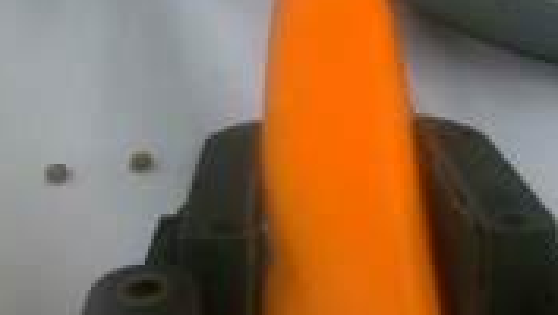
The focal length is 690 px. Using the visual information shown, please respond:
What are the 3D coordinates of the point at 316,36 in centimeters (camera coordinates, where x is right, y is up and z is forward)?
(0.5, 1.7, 9.4)

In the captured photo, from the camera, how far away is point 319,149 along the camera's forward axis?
0.289 feet

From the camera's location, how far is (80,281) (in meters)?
0.15

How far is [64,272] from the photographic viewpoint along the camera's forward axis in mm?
153

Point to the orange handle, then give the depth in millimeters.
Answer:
(329, 77), 92 millimeters

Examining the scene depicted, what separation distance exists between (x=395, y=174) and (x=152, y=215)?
0.09m

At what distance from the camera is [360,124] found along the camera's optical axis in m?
0.09

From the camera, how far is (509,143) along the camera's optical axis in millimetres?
186

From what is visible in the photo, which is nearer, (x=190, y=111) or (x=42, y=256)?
(x=42, y=256)

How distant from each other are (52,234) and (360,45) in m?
0.10

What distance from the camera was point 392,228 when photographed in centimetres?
8.2

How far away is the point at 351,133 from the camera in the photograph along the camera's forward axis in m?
0.09

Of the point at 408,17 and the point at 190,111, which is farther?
the point at 408,17

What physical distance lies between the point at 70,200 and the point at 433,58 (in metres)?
0.11

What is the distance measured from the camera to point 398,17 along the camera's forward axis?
0.22 meters

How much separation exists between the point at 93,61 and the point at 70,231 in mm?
63

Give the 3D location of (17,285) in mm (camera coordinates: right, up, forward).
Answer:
(-58, -28, 151)

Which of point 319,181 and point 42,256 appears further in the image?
point 42,256
